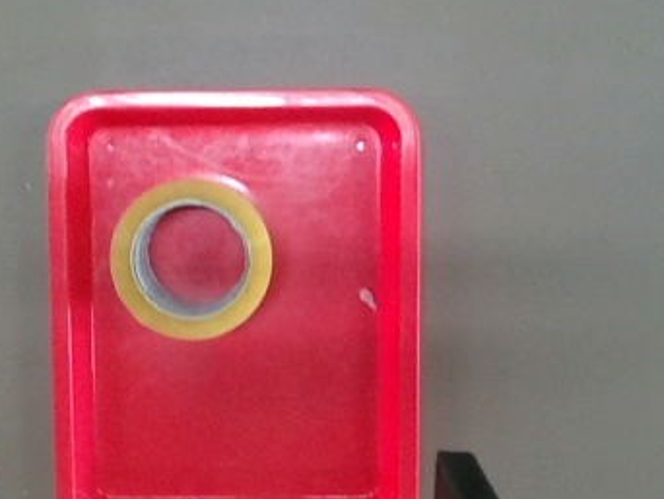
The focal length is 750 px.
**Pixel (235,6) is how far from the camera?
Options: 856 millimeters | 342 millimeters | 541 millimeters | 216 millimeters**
541 millimeters

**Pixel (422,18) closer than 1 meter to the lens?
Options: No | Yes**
Yes

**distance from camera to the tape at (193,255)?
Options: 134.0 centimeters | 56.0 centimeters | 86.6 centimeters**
56.0 centimeters

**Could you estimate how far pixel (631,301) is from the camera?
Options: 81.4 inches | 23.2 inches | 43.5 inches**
23.2 inches

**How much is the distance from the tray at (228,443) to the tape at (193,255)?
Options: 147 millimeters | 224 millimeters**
147 millimeters

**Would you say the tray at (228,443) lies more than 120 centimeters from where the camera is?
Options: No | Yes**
No

